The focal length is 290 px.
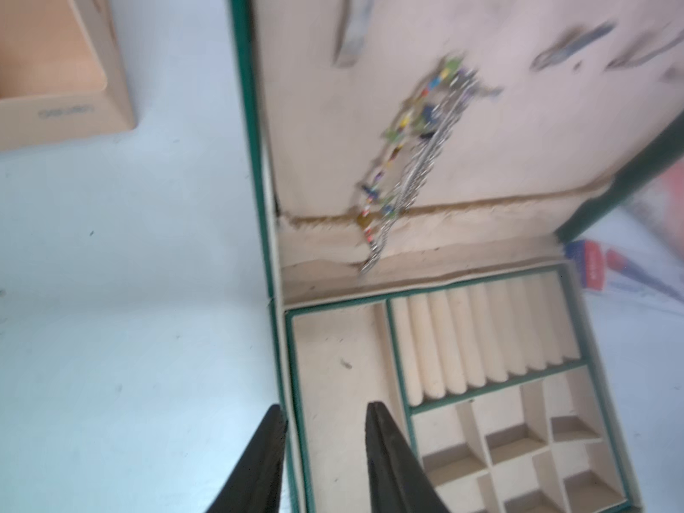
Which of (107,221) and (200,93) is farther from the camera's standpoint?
(200,93)

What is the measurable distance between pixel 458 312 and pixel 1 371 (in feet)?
0.995

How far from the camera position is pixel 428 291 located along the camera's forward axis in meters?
0.199

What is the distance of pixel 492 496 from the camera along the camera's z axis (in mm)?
187

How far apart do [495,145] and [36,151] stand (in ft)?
1.014

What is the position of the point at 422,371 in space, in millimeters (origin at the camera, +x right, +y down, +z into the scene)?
(51, 70, 190)

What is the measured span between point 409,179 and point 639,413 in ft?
1.124

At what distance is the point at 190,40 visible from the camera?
250 mm

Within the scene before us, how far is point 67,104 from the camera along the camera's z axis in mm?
179

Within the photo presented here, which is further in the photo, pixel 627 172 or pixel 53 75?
pixel 53 75

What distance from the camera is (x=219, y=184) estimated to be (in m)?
0.232

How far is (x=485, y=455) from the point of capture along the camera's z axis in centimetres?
18.7

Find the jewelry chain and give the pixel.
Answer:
(417, 175)

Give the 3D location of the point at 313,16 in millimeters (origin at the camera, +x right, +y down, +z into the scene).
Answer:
(-8, -63, 80)

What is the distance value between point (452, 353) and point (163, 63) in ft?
1.041

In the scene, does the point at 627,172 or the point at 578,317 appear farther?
the point at 578,317

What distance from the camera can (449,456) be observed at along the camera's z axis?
0.191m

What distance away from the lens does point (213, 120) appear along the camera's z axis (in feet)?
0.792
